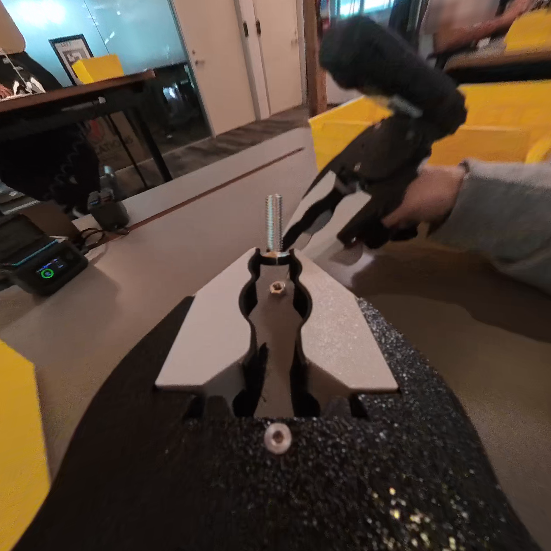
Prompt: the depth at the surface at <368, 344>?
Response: 7.6 centimetres

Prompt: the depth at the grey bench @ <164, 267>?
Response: 33.2 centimetres

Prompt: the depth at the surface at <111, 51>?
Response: 267.6 centimetres

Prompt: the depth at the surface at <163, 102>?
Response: 323.7 centimetres

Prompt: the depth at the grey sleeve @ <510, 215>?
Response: 19.1 centimetres

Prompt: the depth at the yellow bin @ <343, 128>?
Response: 35.1 centimetres

